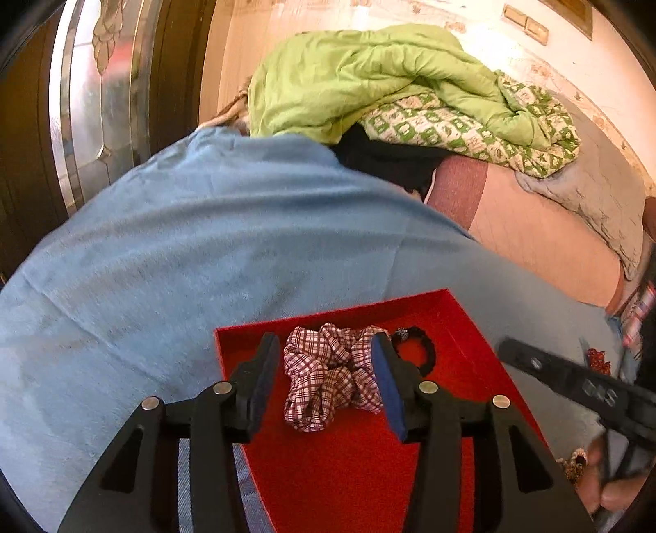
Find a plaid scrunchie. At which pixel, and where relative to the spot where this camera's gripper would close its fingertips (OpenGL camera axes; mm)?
[328,373], offset (2, -30, -25)

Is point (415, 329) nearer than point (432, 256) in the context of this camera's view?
Yes

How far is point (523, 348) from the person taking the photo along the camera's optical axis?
0.414ft

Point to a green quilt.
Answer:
(369, 78)

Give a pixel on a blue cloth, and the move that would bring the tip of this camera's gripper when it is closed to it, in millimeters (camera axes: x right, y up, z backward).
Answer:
(205, 246), offset (-125, 63, -109)

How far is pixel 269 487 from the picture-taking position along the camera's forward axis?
0.11 metres

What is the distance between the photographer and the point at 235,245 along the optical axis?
0.25 metres

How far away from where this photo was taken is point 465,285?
33.5 centimetres

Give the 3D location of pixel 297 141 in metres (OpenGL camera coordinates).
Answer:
(-0.057, 0.264, -0.448)

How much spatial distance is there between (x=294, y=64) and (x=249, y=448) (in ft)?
2.16

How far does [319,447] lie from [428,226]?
404 millimetres

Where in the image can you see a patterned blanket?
(472, 127)

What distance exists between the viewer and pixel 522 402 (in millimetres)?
163

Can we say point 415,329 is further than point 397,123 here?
No

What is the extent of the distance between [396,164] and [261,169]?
305 mm

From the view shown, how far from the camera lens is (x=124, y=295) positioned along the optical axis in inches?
6.96

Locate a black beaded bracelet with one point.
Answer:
(422, 349)

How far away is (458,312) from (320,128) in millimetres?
429

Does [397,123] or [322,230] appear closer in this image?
[322,230]

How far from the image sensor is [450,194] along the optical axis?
0.49 meters

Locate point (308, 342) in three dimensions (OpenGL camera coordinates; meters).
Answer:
(-0.012, -0.047, -0.168)

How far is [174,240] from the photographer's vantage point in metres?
0.23

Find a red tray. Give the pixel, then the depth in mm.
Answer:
(459, 316), 239 mm
